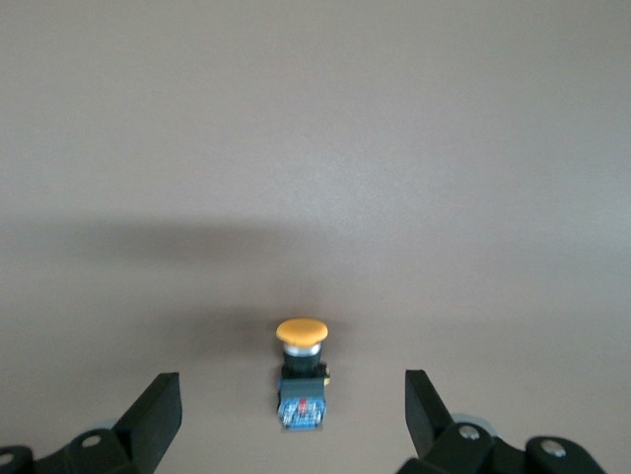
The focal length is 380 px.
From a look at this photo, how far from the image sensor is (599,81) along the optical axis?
316 millimetres

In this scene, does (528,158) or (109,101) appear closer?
(109,101)

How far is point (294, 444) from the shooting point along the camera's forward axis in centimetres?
30.9

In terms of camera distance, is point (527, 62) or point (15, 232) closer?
point (15, 232)

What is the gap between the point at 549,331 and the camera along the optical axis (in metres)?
0.328

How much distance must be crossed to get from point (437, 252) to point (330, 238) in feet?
0.291

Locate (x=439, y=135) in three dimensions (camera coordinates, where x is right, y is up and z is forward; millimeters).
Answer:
(97, 82, 305)

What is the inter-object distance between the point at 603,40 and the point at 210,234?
358 millimetres

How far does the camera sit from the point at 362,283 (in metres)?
0.306

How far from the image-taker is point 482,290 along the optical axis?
1.044 feet

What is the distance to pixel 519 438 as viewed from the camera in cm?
33.2

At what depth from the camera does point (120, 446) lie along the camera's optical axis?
103 mm

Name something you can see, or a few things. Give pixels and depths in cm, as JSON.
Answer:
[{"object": "button", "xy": [302, 380], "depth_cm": 29.4}]

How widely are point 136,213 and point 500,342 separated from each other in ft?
1.025

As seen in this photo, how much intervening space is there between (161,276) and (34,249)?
9.3 centimetres

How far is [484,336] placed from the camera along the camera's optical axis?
0.321 meters

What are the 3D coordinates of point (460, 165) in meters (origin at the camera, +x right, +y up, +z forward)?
(0.116, 0.059, 0.309)
